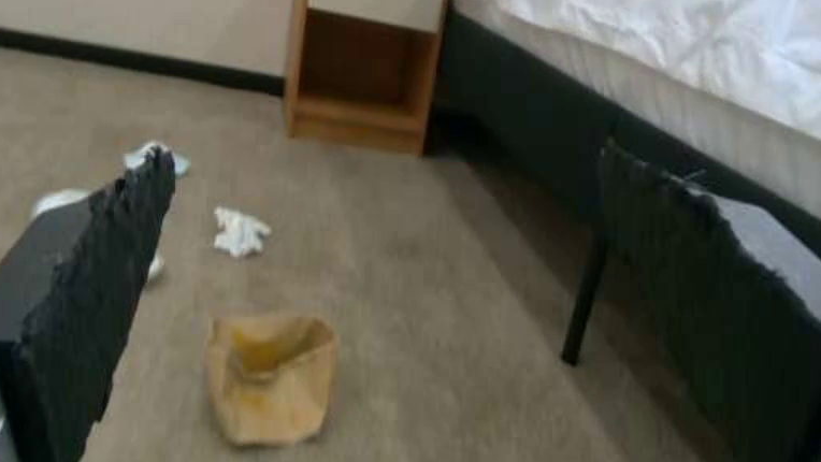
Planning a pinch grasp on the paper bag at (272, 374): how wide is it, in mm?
158
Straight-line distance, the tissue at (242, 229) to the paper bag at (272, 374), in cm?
34.4
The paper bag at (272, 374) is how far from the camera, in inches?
26.4
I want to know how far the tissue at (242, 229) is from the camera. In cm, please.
97.9
